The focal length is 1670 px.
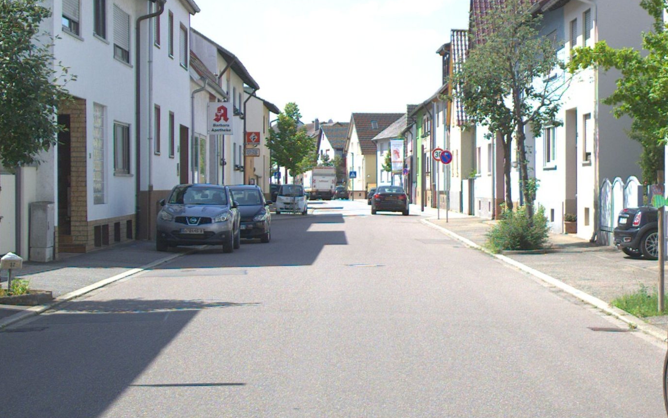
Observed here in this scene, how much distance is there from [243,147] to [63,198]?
45.3 meters

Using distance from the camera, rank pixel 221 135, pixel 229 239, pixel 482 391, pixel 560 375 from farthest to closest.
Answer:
pixel 221 135 > pixel 229 239 > pixel 560 375 > pixel 482 391

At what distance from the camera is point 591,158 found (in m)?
47.7

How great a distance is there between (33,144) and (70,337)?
18.0ft

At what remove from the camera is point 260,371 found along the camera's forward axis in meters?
13.8

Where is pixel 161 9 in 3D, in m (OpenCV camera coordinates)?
(-4.54, -5.22, 44.06)

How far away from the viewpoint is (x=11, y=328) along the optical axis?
724 inches

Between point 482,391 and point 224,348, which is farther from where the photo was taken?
point 224,348

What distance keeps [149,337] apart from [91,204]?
19.5 meters

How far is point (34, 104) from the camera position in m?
21.7

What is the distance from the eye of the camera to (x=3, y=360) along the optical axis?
15126 millimetres

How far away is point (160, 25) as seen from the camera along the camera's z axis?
145ft

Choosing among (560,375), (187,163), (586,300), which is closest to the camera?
(560,375)

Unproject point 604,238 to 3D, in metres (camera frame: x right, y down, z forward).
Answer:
(6.79, 0.73, 41.80)

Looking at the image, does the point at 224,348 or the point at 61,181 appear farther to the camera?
the point at 61,181

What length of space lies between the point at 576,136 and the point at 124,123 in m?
15.0

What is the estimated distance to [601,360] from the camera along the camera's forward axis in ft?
49.8

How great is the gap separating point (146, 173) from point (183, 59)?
789cm

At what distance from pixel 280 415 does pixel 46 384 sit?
8.89 feet

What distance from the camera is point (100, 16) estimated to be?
36.0m

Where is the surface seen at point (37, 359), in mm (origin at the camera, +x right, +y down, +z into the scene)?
(-2668, 1346, 15052)

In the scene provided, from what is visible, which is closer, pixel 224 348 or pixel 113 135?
pixel 224 348

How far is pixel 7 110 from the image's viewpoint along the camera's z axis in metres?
21.2
